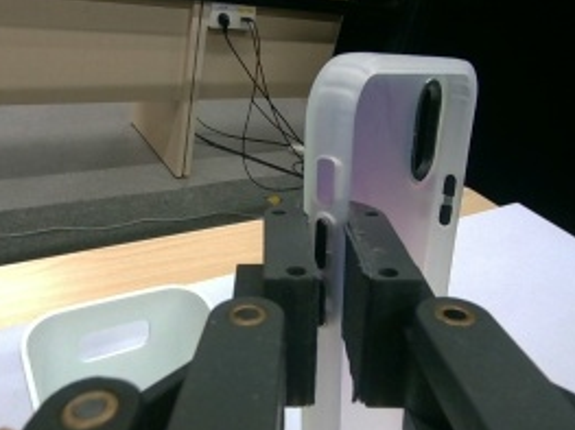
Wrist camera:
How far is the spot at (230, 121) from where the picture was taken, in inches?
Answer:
87.5in
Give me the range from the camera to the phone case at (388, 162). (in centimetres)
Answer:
15.7cm
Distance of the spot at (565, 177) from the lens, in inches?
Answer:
44.0in
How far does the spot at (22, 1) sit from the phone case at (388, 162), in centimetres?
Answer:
139.7cm
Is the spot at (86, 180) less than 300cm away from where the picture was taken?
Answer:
yes
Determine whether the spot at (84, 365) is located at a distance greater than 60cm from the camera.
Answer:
no
